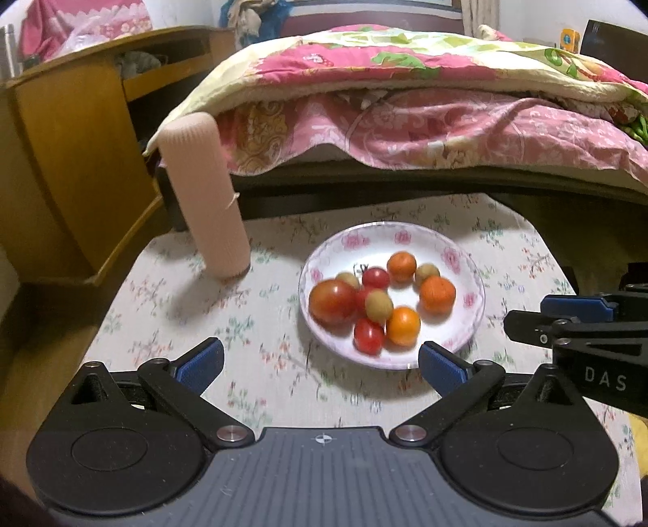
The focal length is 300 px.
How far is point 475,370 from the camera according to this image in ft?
0.299

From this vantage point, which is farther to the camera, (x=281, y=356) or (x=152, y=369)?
(x=281, y=356)

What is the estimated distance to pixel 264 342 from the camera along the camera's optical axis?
289 millimetres

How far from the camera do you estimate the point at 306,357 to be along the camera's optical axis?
275 millimetres

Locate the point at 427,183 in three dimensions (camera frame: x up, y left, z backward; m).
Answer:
(0.116, -0.135, -0.363)

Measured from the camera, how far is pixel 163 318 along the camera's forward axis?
314mm

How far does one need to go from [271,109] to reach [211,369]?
316 millimetres

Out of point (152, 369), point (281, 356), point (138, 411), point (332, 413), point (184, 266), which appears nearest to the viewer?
point (138, 411)

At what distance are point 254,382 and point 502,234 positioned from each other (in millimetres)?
360

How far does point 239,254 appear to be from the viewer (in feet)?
1.119

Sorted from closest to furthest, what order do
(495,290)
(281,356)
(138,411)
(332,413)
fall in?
(138,411) → (332,413) → (281,356) → (495,290)

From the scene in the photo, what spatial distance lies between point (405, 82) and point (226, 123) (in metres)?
0.224

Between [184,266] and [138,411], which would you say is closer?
[138,411]

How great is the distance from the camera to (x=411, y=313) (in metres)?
0.257

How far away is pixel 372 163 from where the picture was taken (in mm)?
321

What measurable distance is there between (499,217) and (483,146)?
0.102 m

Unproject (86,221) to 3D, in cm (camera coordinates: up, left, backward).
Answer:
(11.9, 55.1, -53.9)

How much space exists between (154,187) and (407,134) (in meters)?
0.807

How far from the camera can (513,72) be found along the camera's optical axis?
0.959ft

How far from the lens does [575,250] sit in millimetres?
431

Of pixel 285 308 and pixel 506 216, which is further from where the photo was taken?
pixel 506 216

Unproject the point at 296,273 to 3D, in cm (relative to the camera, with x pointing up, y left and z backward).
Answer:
(-0.1, 3.1, -35.3)

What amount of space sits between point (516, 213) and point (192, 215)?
410 millimetres
